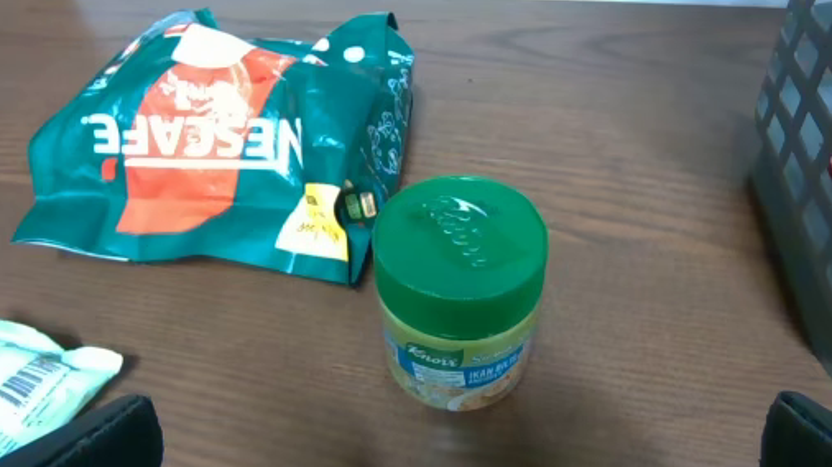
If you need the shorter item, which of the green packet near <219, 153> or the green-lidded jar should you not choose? the green packet
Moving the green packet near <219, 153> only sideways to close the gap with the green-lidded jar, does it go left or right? right
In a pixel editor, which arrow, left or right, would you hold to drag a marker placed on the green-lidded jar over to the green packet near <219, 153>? left
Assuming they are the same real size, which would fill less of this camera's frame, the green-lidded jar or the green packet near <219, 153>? the green packet
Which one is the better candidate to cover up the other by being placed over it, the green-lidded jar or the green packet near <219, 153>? the green packet
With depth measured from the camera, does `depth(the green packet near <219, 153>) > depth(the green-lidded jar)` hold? yes
